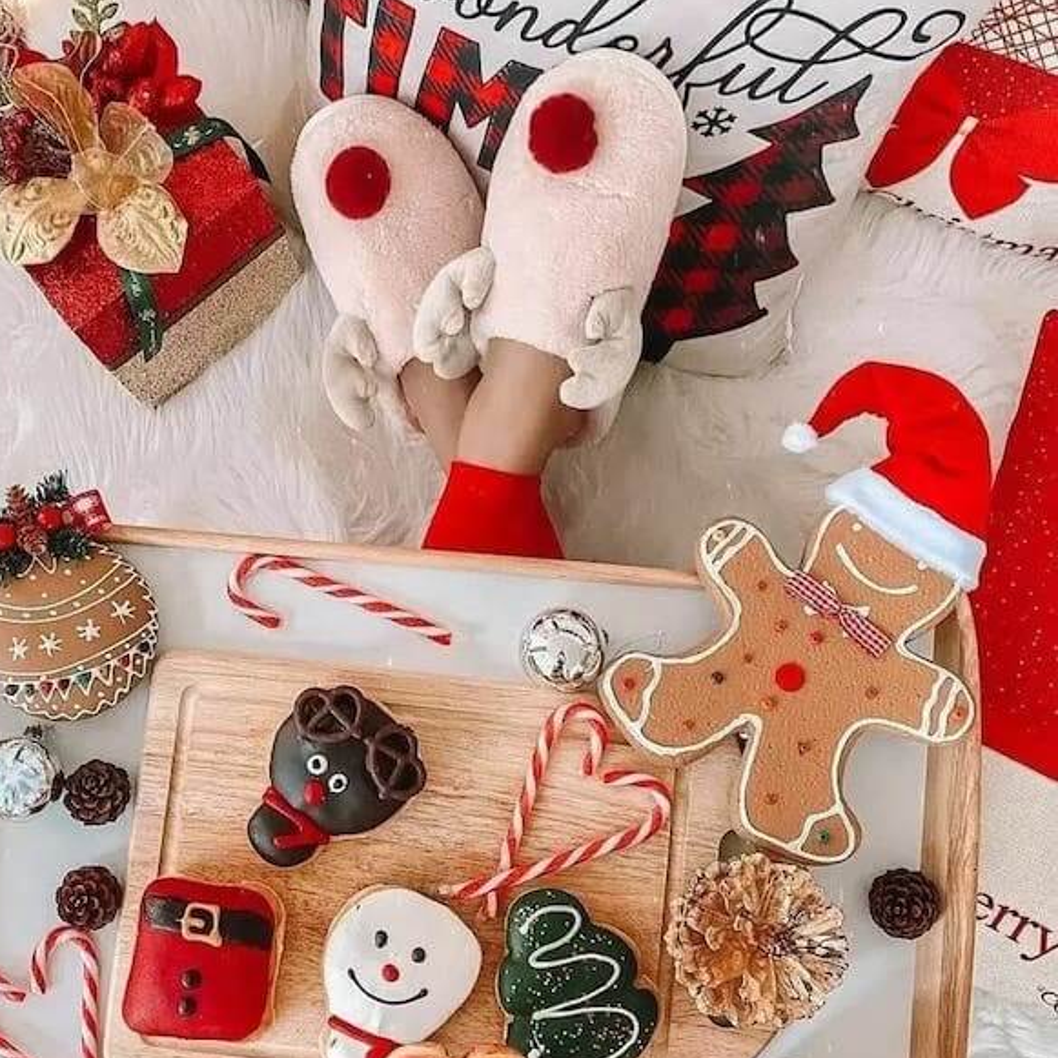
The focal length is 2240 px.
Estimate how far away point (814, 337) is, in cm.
132.6
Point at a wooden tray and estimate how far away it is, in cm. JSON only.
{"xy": [401, 572], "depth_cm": 118.4}
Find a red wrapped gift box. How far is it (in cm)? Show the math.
Location: (188, 295)
Edge pixels: (91, 352), (270, 203)
Size in pixels = √((270 - 91)² + (352 - 203)²) = 233 px
Actual size ≈ 13.6 cm
Distance from the camera = focal length × actual size / size in pixels = 2240 × 13.6 / 233 = 130.7 cm
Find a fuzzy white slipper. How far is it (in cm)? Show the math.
Location: (570, 232)
Edge pixels: (457, 374), (636, 57)
Size in pixels = √((636 - 457)² + (374 - 57)²) = 364 px
Actual size ≈ 19.9 cm
Distance from the camera = focal length × actual size / size in pixels = 2240 × 19.9 / 364 = 122.5 cm
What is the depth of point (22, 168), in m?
1.278
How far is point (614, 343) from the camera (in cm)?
124.0
